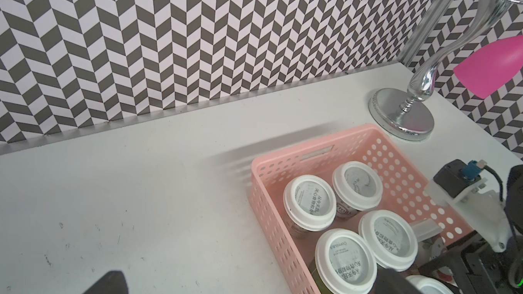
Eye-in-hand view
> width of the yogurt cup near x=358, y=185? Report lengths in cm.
Roughly 7.5 centimeters.
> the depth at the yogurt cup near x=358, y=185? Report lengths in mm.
Roughly 384 millimeters.
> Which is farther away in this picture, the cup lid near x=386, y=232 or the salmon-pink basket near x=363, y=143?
The salmon-pink basket.
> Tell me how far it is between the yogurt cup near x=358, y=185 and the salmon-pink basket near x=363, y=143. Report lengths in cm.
Roughly 11.4 centimeters.
